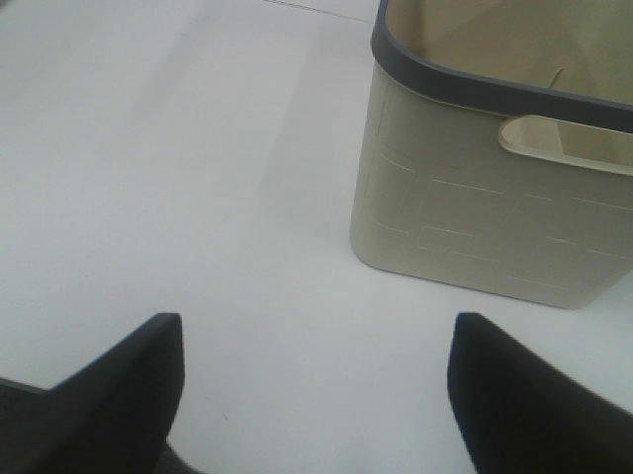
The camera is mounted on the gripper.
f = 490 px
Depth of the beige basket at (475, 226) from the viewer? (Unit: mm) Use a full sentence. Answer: The z-distance from the camera to the beige basket at (475, 226) is 354 mm.
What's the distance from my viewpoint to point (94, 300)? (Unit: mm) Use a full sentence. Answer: The camera depth at point (94, 300) is 402 mm.
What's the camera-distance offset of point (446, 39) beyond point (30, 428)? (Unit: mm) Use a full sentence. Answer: The range offset of point (446, 39) beyond point (30, 428) is 398 mm.
